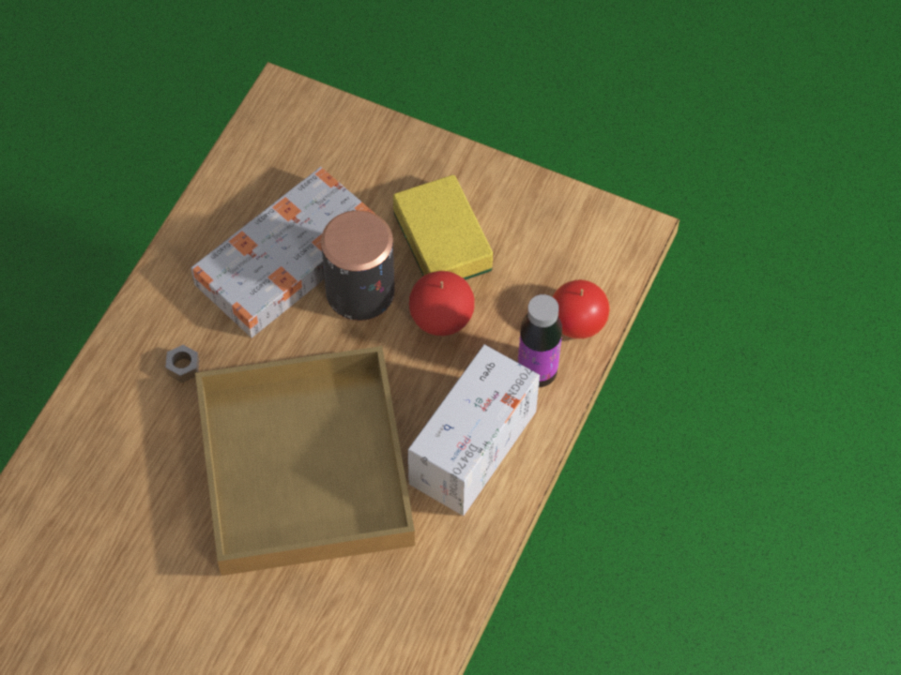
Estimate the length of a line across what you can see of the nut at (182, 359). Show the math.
True span ≈ 4.0 cm
Edges: (182, 345), (182, 382)
Span in pixels = 382 − 345 = 37 px
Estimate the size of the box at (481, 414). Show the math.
True span ≈ 16.0 cm
Edges: (427, 494), (517, 364)
Span in pixels = √((517 − 427)² + (494 − 364)²) = 158 px
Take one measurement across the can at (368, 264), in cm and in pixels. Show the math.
True span ≈ 7.2 cm
Edges: (324, 266), (393, 263)
Span in pixels = √((393 − 324)² + (266 − 263)²) = 69 px
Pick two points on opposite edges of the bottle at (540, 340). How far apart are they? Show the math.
True span ≈ 4.1 cm
Edges: (520, 339), (560, 342)
Span in pixels = √((560 − 520)² + (342 − 339)²) = 40 px
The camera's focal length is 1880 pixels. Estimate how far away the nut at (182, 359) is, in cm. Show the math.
Depth = focal length × true span ÷ span in pixels = 1880 × 4.0 ÷ 37 = 203.2 cm
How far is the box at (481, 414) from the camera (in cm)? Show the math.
Depth = focal length × true span ÷ span in pixels = 1880 × 16.0 ÷ 158 = 190.4 cm
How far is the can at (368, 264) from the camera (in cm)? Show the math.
Depth = focal length × true span ÷ span in pixels = 1880 × 7.2 ÷ 69 = 196.2 cm
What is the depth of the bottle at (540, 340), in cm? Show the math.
Depth = focal length × true span ÷ span in pixels = 1880 × 4.1 ÷ 40 = 192.7 cm
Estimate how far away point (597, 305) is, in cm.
196.5
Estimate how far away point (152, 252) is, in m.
2.06
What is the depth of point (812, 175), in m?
3.04
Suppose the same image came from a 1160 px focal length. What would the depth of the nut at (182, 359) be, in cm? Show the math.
Depth = focal length × true span ÷ span in pixels = 1160 × 4.0 ÷ 37 = 125.4 cm
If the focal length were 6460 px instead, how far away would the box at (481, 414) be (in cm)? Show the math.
Depth = focal length × true span ÷ span in pixels = 6460 × 16.0 ÷ 158 = 654.2 cm
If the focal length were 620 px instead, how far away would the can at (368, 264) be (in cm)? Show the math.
Depth = focal length × true span ÷ span in pixels = 620 × 7.2 ÷ 69 = 64.7 cm
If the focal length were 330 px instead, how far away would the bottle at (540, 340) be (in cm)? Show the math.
Depth = focal length × true span ÷ span in pixels = 330 × 4.1 ÷ 40 = 33.8 cm
